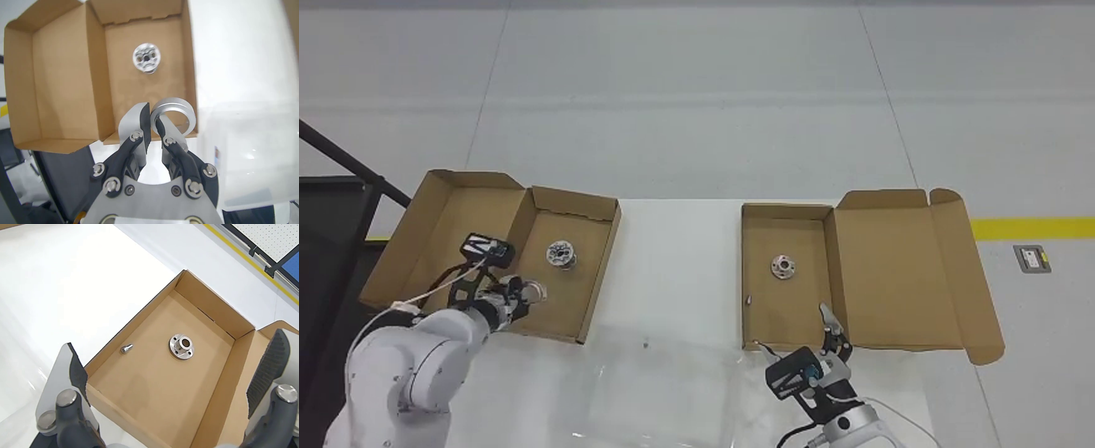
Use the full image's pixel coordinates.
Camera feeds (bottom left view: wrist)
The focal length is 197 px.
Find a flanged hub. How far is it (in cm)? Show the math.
Location: (181, 344)
Edge pixels: (181, 334), (181, 359)
Size in pixels = 359 - 334 = 25 px
Physical size ~ 4.8 cm
Distance from the camera = focal length * physical size / size in pixels = 197 * 4.8 / 25 = 37.8 cm
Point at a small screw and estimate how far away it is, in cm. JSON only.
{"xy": [125, 347], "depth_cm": 33.4}
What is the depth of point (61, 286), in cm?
34.1
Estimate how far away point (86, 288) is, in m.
0.359
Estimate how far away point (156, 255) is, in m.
1.301
